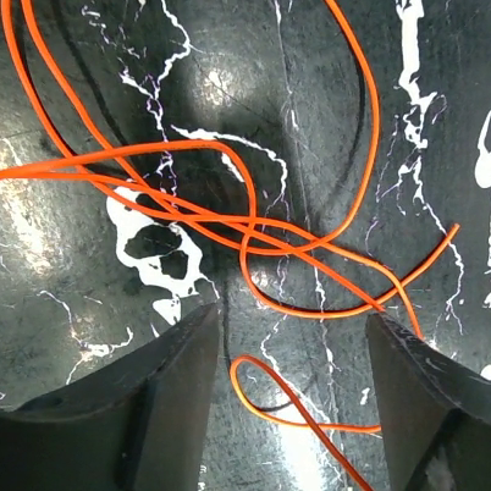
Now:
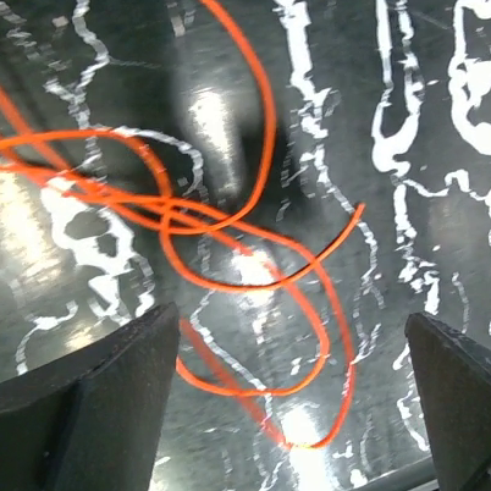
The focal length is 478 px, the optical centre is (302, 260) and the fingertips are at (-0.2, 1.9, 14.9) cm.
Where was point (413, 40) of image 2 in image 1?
out of view
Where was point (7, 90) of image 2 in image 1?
[73, 81]
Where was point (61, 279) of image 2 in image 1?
[120, 301]
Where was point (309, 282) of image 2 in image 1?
[390, 307]
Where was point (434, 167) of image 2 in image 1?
out of view
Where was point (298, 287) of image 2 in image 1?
[378, 312]
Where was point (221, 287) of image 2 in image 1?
[296, 311]
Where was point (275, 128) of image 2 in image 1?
[376, 136]
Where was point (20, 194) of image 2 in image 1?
[80, 203]
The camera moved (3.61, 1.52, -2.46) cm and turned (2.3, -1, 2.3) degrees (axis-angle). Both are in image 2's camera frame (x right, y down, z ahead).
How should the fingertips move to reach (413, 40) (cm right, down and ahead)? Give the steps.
Same point in image 1: out of view, so can't triangulate
Depth by eye ≈ 19.1 cm
Right of the camera = (x - centre x) * depth / focal length = (413 - 302) * 19.1 / 478 = 4.4 cm
Down from the camera = (y - centre y) * depth / focal length = (40 - 260) * 19.1 / 478 = -8.8 cm
Offset = (right, down, depth) - fingertips = (4.4, -8.8, 19.1) - (-0.2, 1.9, 14.9) = (4.6, -10.7, 4.2) cm
Would closing now pinch that exact spot? no
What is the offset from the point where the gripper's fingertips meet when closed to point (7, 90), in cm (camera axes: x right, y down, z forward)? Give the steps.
Same point in image 1: (73, 81)
Lens distortion: small
With the camera's turn undone = (73, 81) rotated by (-2.3, 1, -2.3) degrees = (80, 113)
Parallax in x = 80 - 7 = 73 px
Pixels from centre = 80 - 302 = -222 px
Depth = (focal length * move right - pixels from centre * move ahead) / parallax = (478 * 3.61 - (-222) * (-2.46)) / 73 = (1725.58 - 546.12) / 73 = 1179.46 / 73 = 16.2 cm
Right of the camera = (x - centre x) * depth / focal length = (7 - 302) * 16.2 / 478 = -10.0 cm
Down from the camera = (y - centre y) * depth / focal length = (90 - 260) * 16.2 / 478 = -5.8 cm
Offset = (right, down, depth) - fingertips = (-10.0, -5.8, 16.2) - (-0.2, 1.9, 14.9) = (-9.8, -7.7, 1.3) cm
Would closing now pinch that exact spot? no
